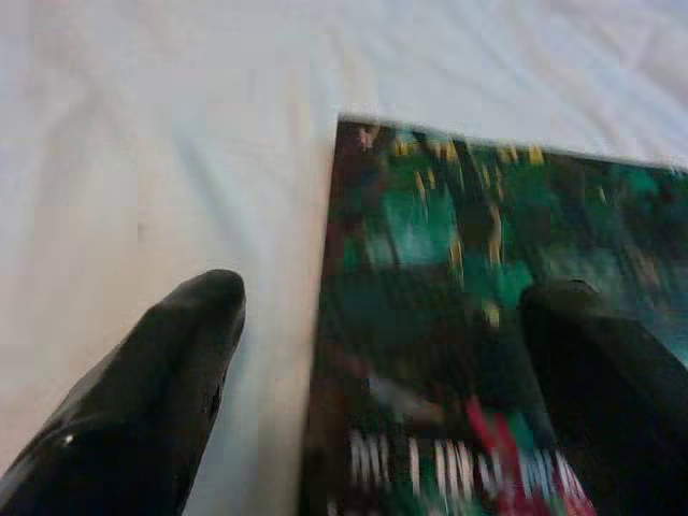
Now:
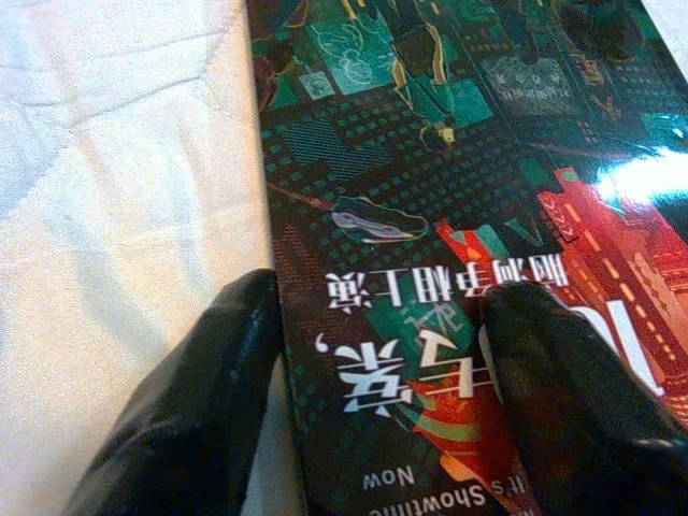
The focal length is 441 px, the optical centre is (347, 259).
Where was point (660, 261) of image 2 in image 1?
out of view
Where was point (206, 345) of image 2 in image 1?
on the gripper
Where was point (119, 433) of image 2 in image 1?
on the gripper
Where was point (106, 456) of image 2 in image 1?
on the gripper
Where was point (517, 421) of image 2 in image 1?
on the gripper
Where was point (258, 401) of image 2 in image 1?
on the gripper
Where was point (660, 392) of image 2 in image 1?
out of view
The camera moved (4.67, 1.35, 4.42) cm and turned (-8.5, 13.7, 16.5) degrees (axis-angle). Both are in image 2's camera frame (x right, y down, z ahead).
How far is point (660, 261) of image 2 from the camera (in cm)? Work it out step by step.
Match in image 1: out of view, so can't triangulate
Depth by eye ≈ 12.6 cm
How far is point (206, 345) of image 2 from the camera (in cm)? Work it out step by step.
Match in image 1: it moves with the camera, so can't triangulate
Depth by eye ≈ 6.9 cm
